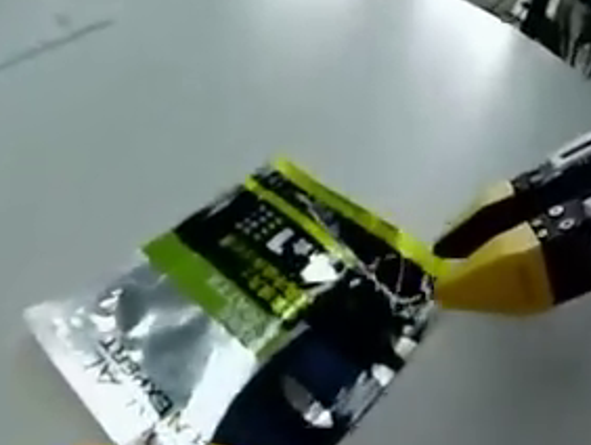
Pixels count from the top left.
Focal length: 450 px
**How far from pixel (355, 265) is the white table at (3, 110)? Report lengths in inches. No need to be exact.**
about 10 in

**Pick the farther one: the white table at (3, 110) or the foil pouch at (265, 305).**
the white table

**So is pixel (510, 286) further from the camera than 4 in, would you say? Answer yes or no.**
yes

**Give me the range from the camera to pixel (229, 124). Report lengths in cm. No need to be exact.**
about 26 cm

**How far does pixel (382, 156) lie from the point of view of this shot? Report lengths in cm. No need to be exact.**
about 27 cm

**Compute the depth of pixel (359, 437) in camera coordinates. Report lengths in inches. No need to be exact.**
about 6 in

